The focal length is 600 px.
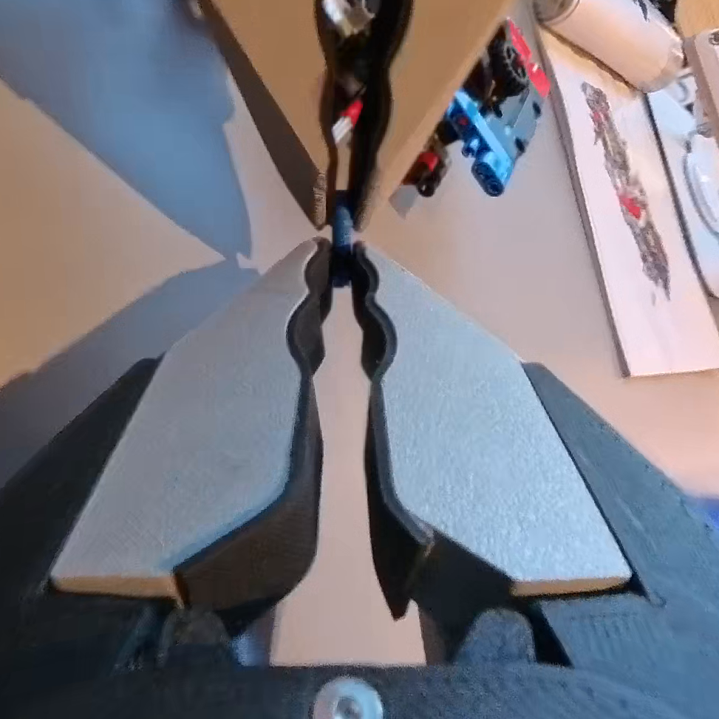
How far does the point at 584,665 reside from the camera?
0.199 ft

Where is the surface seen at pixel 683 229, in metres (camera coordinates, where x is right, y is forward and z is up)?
(0.289, 0.533, 0.119)

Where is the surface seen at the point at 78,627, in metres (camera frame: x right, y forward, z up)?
(-0.028, 0.061, -0.026)

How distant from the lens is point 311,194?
13.6cm

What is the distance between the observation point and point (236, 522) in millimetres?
71

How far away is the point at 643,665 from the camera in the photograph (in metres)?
0.061

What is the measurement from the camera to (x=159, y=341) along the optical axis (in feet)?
0.503

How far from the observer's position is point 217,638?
0.199ft

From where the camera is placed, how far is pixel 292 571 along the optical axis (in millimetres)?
76

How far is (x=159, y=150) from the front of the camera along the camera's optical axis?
16.4 centimetres

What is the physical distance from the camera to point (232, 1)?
10.0 centimetres
